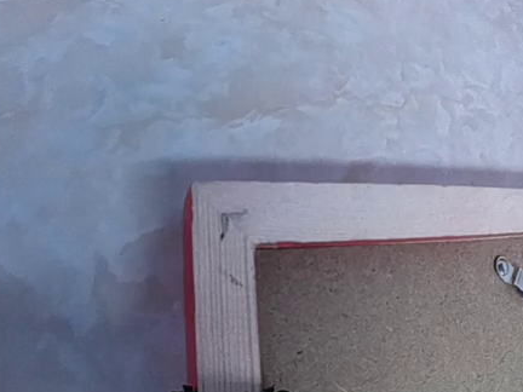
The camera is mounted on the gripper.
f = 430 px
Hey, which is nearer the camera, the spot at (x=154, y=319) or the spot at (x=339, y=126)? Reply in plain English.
The closer one is the spot at (x=154, y=319).
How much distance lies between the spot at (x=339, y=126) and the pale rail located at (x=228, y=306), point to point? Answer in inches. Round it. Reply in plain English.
Approximately 3 inches.
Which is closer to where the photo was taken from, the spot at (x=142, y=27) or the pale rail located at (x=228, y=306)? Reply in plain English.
The pale rail located at (x=228, y=306), by the look of it.
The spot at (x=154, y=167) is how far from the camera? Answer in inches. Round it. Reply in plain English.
Its depth is about 5 inches.
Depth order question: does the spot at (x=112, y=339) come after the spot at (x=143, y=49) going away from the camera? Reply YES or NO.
NO.
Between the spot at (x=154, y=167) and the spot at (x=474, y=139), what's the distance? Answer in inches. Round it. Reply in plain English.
Best guess: 5 inches.
